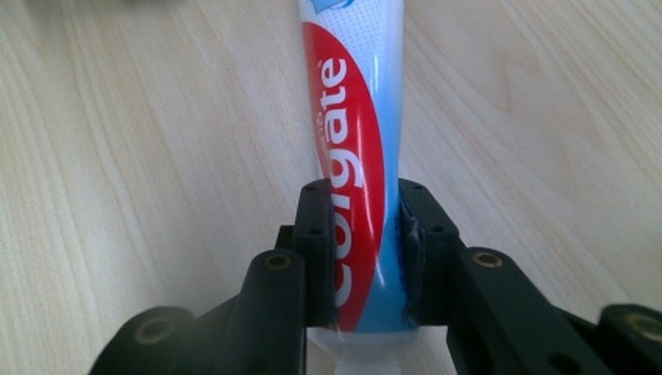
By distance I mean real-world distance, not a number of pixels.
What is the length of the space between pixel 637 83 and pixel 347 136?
0.130 m

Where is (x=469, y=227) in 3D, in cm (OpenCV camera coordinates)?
(5.2, 1.5, 12.6)

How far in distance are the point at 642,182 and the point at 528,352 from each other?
0.122m

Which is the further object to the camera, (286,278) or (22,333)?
(22,333)

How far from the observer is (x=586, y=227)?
0.123 meters

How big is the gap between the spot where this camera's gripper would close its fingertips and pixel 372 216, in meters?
0.024

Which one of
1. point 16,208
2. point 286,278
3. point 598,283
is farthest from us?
point 16,208

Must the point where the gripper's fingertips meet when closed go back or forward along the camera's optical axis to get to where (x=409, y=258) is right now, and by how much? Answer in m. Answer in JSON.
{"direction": "back", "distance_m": 0.028}

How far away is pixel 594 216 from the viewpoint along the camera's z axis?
0.124 meters

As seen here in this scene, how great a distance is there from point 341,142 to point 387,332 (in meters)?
0.050

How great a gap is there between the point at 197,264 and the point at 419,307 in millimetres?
88

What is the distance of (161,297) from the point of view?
0.127m

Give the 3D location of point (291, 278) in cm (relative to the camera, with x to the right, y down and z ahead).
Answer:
(-0.7, 1.8, 6.5)

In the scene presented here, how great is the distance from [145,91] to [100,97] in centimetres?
2.1

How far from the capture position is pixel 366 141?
3.58 inches

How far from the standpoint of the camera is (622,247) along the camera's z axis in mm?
121

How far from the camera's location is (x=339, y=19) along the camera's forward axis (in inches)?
3.68

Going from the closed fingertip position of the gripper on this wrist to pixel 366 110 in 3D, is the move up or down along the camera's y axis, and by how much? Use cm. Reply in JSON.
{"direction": "up", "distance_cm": 2.7}

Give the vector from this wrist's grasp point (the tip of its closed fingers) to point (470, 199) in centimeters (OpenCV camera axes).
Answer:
(4.4, -0.2, 1.6)

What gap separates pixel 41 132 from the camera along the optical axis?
149 millimetres

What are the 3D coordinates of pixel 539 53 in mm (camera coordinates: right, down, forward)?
(88, -56, 142)

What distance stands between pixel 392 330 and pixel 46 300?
0.132 meters

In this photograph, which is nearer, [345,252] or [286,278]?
[286,278]

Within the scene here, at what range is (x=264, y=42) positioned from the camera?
0.154m

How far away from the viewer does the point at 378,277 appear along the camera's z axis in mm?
86

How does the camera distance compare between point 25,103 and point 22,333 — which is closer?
point 22,333

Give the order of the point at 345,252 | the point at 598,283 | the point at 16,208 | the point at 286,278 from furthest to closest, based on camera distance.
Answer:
1. the point at 16,208
2. the point at 598,283
3. the point at 345,252
4. the point at 286,278
